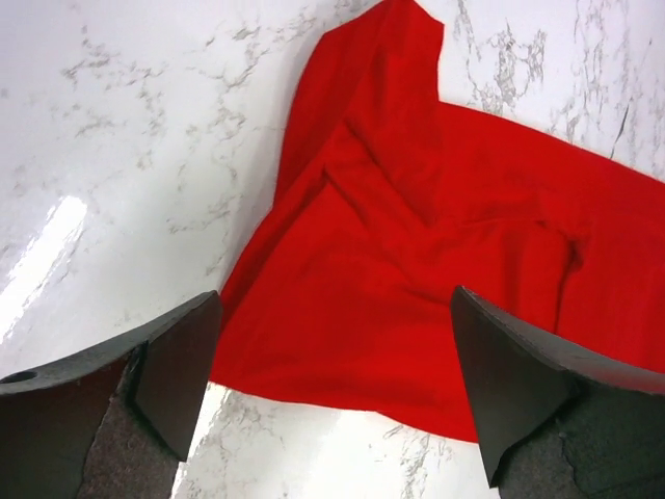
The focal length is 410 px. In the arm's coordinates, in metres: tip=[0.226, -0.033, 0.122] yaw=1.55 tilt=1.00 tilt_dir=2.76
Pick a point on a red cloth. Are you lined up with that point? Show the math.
Red cloth: pixel (411, 197)
Going straight down, the gripper lands at: (251, 286)
Gap right in the image ≈ 0.123 m
Gap up in the image ≈ 0.062 m
Image right, in the arm's axes = (cos(yaw), sin(yaw)) = (cos(1.55), sin(1.55)) = (0.021, 1.000)
Image up, in the arm's axes = (-sin(yaw), cos(yaw)) = (-1.000, 0.021)
Move = gap right · image right + gap up · image up = 0.123 · (0.021, 1.000) + 0.062 · (-1.000, 0.021) = (-0.059, 0.124) m
Goal = tip + move = (0.226, -0.033) + (-0.059, 0.124) = (0.167, 0.091) m
Distance to move = √((-0.059)² + 0.124²) = 0.137 m
Lined up (within 0.02 m)? 0.137 ≥ 0.02, so no
